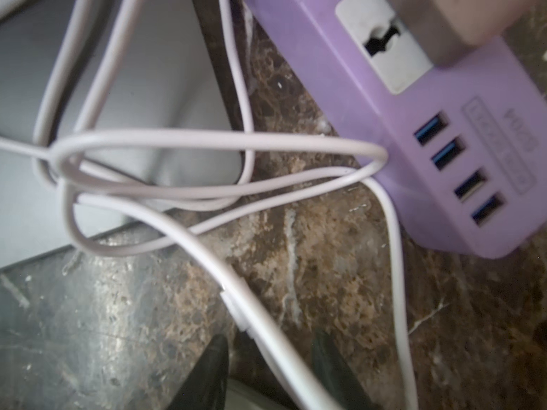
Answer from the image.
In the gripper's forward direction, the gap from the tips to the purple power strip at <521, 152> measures 1.7 cm.
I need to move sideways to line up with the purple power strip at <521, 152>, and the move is 8.3 cm to the right.
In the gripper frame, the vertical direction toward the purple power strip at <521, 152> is up.
